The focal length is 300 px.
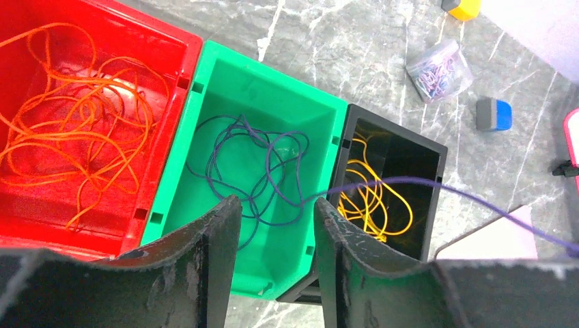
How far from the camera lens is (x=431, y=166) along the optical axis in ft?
0.94

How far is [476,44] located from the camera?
1.412ft

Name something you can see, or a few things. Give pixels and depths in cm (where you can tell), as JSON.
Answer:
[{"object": "dark blue cable", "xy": [267, 162]}, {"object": "yellow block", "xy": [461, 8]}, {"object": "green bin", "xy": [273, 89], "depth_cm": 22.8}, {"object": "yellow cable", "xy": [372, 199]}, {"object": "orange cable", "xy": [75, 130]}, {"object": "blue eraser", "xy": [493, 114], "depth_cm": 40.8}]

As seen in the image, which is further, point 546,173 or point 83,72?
point 546,173

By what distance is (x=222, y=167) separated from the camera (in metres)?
0.28

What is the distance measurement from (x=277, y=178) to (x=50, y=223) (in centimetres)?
19.0

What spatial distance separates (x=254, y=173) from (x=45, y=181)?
6.50 inches

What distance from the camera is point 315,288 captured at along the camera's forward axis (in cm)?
25.9

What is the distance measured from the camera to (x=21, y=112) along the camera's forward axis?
8.31 inches

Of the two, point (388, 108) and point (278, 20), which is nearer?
point (278, 20)

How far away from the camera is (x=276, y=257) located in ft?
0.86

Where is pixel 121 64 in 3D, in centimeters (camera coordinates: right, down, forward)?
(-14.1, -8.5, 24.5)

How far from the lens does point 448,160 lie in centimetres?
40.0

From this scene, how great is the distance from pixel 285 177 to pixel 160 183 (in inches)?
5.26

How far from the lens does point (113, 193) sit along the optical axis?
0.792 ft

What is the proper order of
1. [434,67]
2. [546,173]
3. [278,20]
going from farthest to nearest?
1. [546,173]
2. [434,67]
3. [278,20]

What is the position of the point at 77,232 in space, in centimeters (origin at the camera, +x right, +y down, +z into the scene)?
(-16.6, 5.2, 22.9)

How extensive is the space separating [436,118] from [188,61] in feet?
1.08
